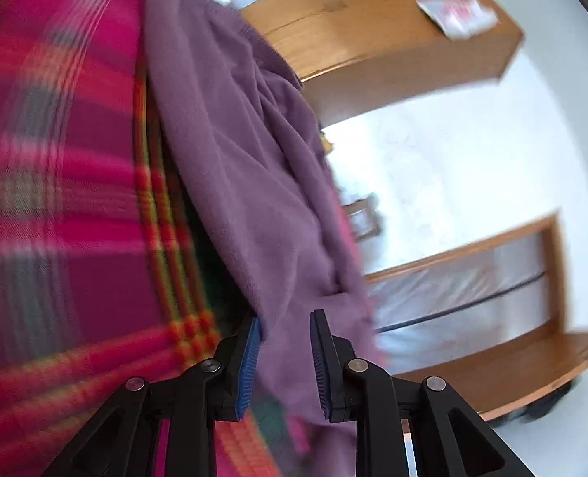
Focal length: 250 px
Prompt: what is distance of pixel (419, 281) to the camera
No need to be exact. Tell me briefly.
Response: Looks like 159 centimeters.

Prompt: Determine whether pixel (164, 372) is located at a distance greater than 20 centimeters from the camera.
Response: nope

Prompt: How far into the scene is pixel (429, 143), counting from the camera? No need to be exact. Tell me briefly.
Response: About 132 centimeters from the camera.

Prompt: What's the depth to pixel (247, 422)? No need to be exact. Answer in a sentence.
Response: It's roughly 12 centimeters from the lens.

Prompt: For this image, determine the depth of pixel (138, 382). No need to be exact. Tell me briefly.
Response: 6 centimeters or so.

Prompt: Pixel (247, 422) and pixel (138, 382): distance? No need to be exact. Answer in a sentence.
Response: I get 10 centimeters.

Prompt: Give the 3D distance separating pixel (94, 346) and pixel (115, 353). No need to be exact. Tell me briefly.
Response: Close to 1 centimeter.

